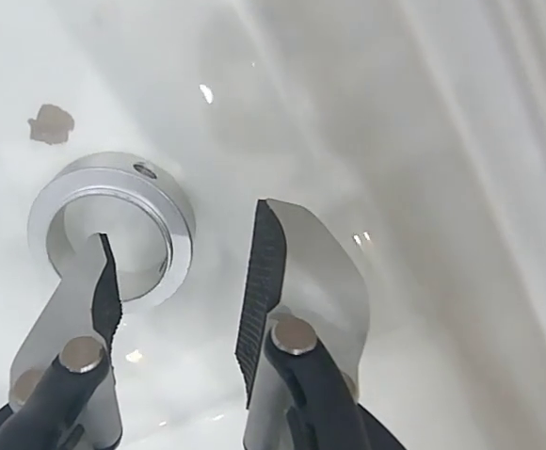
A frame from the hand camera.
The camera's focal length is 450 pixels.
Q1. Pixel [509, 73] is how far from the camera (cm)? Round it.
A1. 13 centimeters

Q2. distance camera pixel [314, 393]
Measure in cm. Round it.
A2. 8 centimeters

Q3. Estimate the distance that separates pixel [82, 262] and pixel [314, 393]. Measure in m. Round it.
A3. 0.06 meters

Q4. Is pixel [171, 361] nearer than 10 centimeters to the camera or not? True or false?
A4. False

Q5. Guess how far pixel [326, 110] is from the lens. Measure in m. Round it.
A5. 0.13 meters

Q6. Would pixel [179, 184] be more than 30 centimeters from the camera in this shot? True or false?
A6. False

